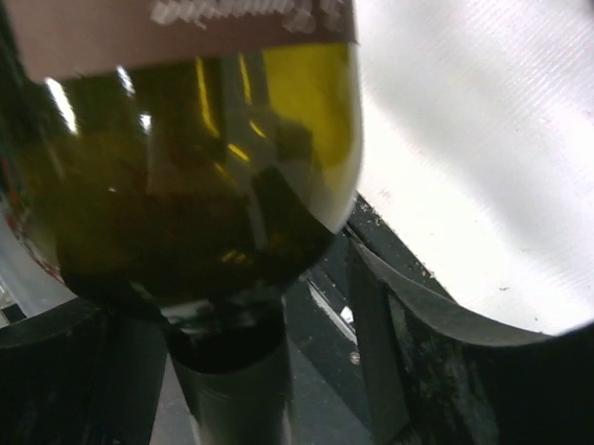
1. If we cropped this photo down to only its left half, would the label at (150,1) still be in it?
yes
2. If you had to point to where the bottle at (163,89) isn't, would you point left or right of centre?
right
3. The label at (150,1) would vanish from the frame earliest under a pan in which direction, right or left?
right
